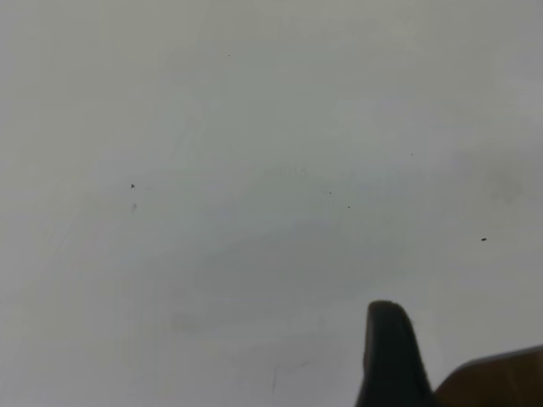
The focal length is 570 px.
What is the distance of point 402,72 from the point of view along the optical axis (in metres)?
0.53

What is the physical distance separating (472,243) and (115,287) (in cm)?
28.5

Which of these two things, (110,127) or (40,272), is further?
(110,127)

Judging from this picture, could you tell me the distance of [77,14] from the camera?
0.60 metres

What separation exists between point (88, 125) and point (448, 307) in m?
0.35

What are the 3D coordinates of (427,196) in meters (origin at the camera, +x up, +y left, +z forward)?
(0.005, -0.129, 0.474)

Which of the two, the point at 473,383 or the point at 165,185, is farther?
the point at 165,185

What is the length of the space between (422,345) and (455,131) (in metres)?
0.19

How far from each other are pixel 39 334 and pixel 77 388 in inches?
2.15

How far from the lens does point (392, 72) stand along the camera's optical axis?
0.53 meters

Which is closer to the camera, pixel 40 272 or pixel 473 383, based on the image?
pixel 473 383

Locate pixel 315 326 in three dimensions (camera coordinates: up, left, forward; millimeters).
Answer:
(-93, -34, 434)

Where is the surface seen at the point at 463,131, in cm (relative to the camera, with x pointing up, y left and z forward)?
(6.3, -16.7, 49.8)

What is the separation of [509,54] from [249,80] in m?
0.24

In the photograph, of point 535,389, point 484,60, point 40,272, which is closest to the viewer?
point 535,389

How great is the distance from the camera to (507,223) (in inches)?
18.01

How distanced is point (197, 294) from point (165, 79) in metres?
0.22

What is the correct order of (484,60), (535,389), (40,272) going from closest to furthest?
(535,389)
(40,272)
(484,60)

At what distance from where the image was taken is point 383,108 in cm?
51.6

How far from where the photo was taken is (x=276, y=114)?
0.52 metres

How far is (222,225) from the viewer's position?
47.8cm

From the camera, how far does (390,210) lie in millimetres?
471

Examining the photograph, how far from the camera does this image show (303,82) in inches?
21.10
